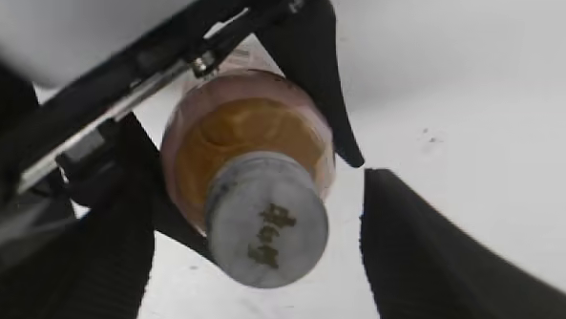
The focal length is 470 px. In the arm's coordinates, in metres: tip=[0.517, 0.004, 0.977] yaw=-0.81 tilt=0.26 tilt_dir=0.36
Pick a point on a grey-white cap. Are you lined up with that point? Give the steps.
Grey-white cap: at (265, 232)
Spot straight below the gripper: (261, 207)
Offset right in the image ≈ -0.001 m
Offset up in the image ≈ 0.001 m
Image right, in the arm's axes = (cos(yaw), sin(yaw)) = (cos(-0.81), sin(-0.81)) = (0.689, -0.724)
Image up, in the arm's axes = (-sin(yaw), cos(yaw)) = (0.724, 0.689)
Move = offset right × image right + offset up × image up = -0.001 × (0.689, -0.724) + 0.001 × (0.724, 0.689) = (0.000, 0.001) m
New position = tip + move = (0.517, 0.004) + (0.000, 0.001) = (0.517, 0.005) m
Length of the move = √(0.000² + 0.001²) = 0.001 m
Lined up (within 0.02 m)? 0.001 < 0.02, so yes
